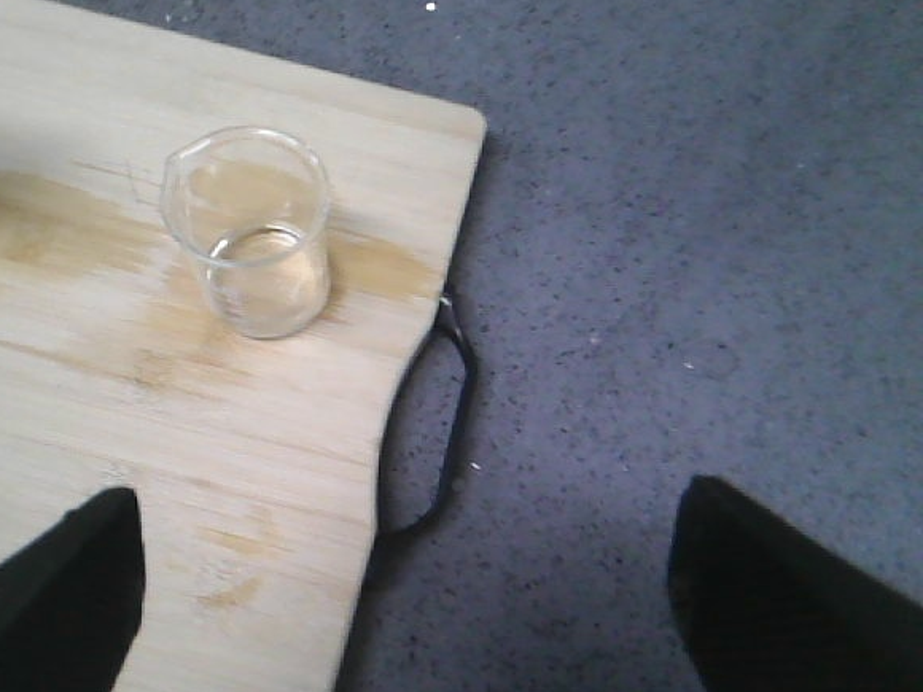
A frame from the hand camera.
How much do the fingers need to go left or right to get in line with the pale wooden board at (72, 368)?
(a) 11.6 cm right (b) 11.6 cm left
b

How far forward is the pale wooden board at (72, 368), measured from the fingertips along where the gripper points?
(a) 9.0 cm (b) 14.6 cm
b

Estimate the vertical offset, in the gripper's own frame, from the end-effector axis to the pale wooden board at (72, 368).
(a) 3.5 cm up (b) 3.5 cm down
b

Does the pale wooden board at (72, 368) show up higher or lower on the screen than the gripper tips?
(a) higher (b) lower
a

